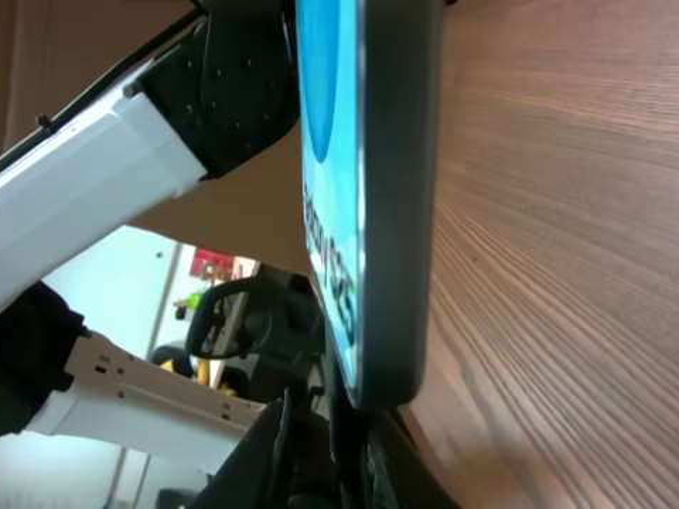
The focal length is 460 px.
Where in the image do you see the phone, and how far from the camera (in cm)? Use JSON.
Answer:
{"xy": [388, 198], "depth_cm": 4.5}

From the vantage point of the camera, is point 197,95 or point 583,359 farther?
point 583,359

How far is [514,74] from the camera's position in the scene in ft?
1.611

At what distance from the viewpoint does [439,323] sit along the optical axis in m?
0.506

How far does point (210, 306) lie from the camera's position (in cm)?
182.3

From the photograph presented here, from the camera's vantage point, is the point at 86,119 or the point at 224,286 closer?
the point at 86,119

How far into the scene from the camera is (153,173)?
0.221m

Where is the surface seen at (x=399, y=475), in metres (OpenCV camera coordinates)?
(0.008, 0.030, 0.063)

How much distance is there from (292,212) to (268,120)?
0.654 meters

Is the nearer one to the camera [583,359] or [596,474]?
[596,474]

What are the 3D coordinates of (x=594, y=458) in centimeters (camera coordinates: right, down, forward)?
(17.0, 13.6, 30.9)

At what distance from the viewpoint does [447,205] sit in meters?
0.548

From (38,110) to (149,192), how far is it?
61.3cm

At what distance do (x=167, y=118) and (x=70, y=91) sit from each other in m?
0.611

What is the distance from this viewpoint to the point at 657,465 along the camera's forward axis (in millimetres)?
275

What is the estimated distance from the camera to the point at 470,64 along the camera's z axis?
0.577m

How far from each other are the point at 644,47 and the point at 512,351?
0.260m

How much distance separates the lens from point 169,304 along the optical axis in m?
2.330
